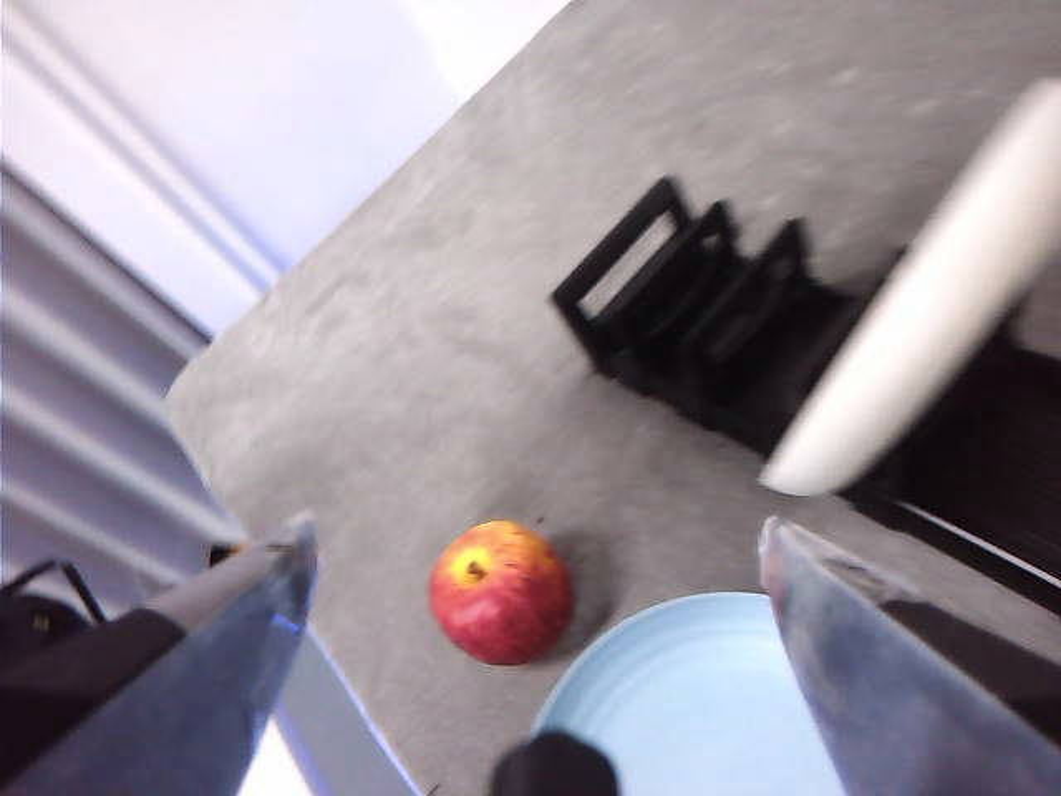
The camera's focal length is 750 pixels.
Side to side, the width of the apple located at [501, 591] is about 7.7 centimeters.
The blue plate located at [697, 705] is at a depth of 35.9 centimeters.
